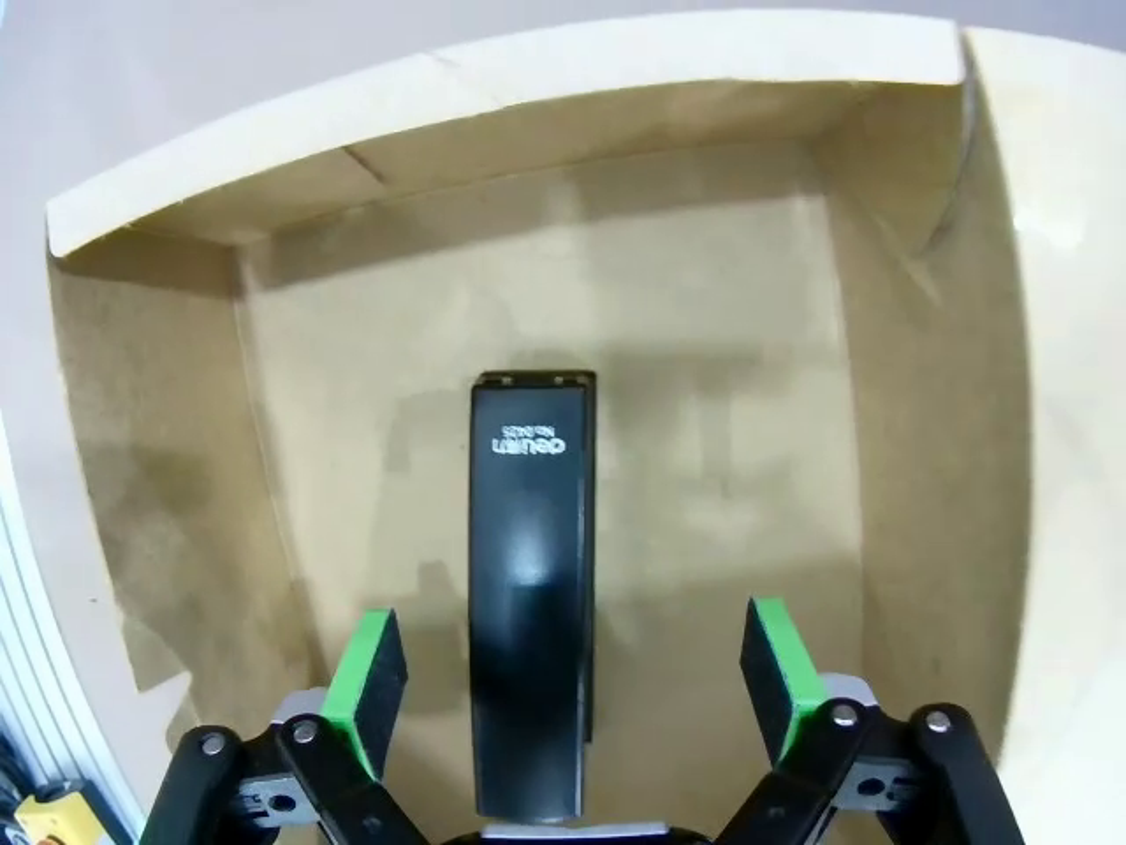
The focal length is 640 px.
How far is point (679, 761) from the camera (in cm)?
19.7
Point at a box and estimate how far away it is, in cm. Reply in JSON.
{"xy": [704, 442], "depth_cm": 18.1}
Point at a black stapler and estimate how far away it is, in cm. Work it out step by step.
Position in the image: (530, 601)
Edges: (469, 596), (594, 597)
Span in the image = √((594 − 469)² + (597 − 596)²) = 125 px
Real span ≈ 2.7 cm
Distance from the camera = focal length × real span ÷ span in the image = 640 × 2.7 ÷ 125 = 13.8 cm
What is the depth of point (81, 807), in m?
0.205
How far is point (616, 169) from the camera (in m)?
0.169
